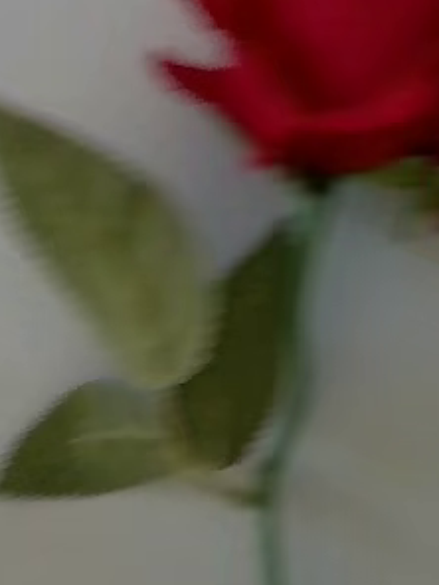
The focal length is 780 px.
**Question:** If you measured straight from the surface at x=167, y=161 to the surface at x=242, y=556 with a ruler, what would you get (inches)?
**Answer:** Somewhere around 4.4 in.

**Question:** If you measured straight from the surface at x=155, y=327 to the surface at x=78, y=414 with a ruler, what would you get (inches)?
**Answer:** Somewhere around 1.6 in.

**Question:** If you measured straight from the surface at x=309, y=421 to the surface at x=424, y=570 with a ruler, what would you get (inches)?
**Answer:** Somewhere around 2.2 in.

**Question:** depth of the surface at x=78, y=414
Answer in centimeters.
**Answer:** That's 20.0 cm.

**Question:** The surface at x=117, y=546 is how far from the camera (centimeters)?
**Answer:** Looks like 21.4 cm.

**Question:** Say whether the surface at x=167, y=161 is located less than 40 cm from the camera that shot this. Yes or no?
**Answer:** Yes.

